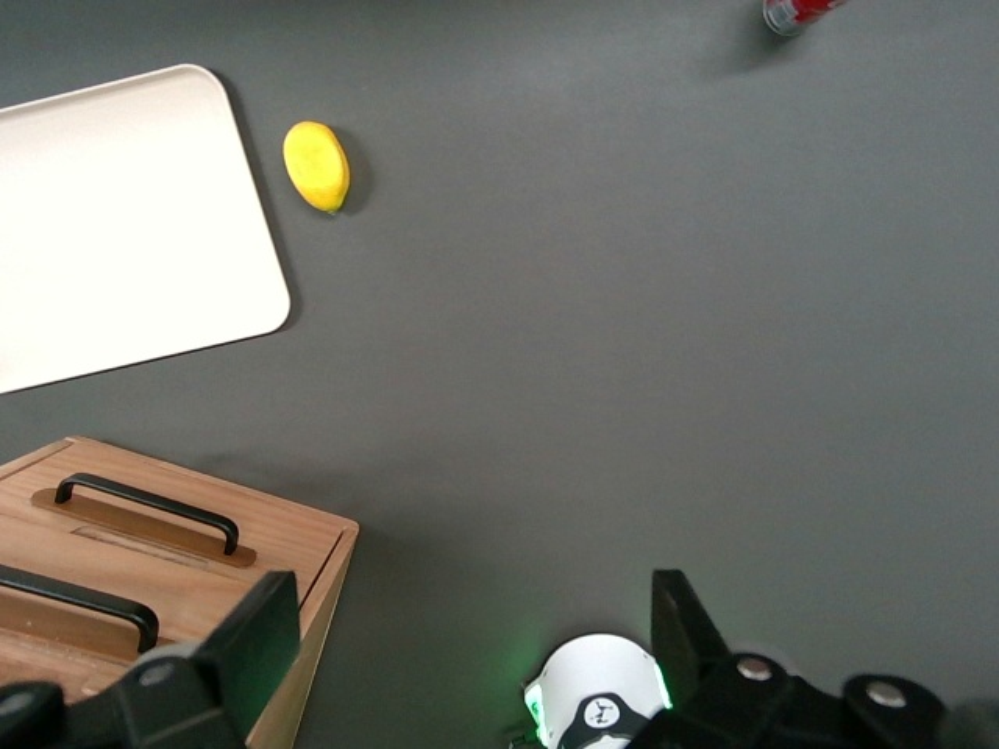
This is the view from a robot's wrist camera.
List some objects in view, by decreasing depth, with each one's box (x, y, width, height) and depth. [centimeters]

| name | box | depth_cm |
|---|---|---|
| white tray | [0, 66, 290, 327] | 61.8 |
| yellow lemon | [283, 122, 67, 92] | 57.9 |
| wooden box | [0, 437, 357, 312] | 54.0 |

